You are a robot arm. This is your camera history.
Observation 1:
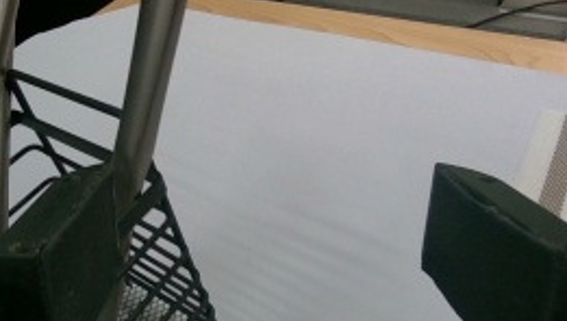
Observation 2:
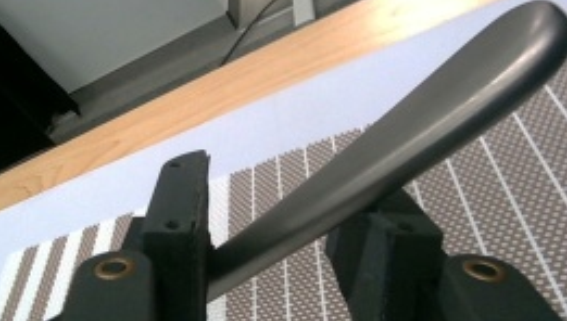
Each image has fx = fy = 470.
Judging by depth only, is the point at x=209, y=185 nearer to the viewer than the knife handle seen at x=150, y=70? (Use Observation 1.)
No.
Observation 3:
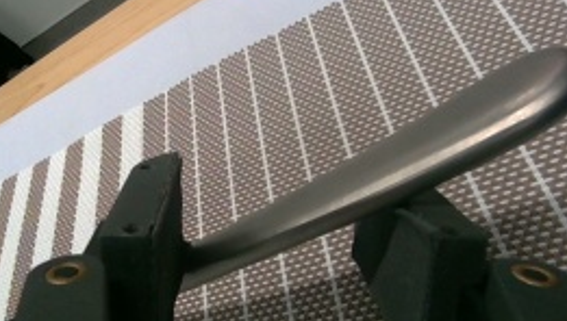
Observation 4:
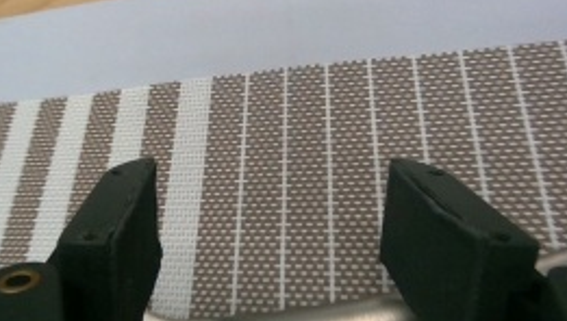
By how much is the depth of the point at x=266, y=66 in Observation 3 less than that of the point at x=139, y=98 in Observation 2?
1.542 metres.
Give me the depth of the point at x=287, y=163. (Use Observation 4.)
0.139 metres.
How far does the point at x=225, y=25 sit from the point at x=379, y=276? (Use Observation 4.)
0.101 metres.
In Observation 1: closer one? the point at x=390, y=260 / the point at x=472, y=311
The point at x=472, y=311.
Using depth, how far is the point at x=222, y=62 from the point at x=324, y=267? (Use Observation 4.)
0.079 metres.
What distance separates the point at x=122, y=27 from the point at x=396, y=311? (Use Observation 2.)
1.793 metres.
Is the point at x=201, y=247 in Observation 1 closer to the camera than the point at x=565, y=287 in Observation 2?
No.
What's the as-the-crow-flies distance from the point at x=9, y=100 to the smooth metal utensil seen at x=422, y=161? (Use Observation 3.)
0.320 metres.
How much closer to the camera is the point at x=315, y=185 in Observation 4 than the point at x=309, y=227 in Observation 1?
0.146 metres.
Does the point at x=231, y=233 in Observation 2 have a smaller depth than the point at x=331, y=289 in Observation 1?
Yes.
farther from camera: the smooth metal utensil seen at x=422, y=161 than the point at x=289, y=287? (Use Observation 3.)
No.
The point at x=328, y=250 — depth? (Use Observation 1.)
0.267 metres.
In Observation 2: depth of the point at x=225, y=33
1.706 metres.
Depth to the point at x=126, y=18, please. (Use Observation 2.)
1.664 metres.
